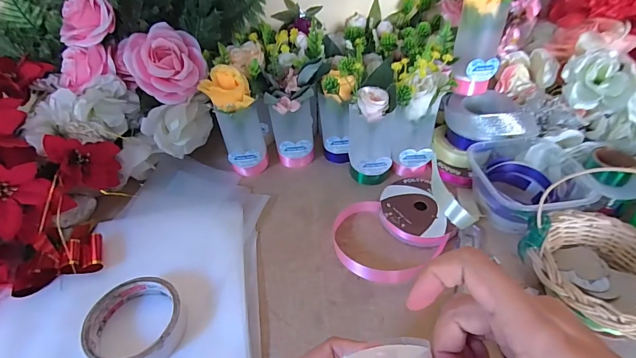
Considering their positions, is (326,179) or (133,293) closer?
(133,293)

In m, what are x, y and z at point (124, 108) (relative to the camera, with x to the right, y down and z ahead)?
(-0.263, -0.096, 0.490)

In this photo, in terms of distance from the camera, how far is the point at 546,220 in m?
0.372

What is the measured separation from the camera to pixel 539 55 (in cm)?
49.5

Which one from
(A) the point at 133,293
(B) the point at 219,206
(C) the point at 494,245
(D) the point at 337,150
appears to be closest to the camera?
(A) the point at 133,293

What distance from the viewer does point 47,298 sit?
0.388 m

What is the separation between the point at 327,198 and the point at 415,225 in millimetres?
118

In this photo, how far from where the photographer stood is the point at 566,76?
1.539 feet

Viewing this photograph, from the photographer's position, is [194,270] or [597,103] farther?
[597,103]

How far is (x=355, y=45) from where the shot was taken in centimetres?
51.5

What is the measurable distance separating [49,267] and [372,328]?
35.2cm

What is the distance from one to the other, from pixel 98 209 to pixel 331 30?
0.426 meters

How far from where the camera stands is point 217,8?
0.439 meters

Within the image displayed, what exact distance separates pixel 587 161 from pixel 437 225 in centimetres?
20.4

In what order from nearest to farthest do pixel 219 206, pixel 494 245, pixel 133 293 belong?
pixel 133 293, pixel 494 245, pixel 219 206

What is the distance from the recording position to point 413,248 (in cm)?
43.4

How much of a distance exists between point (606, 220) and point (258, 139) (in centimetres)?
41.7

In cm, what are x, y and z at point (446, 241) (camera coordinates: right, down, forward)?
(14.8, 7.1, 42.8)

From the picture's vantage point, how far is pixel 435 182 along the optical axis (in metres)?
0.439

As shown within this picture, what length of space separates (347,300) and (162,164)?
318 millimetres

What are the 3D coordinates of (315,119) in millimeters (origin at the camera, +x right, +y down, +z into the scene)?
(-5, -90, 548)

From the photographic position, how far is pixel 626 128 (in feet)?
1.549

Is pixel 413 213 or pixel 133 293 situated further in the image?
pixel 413 213
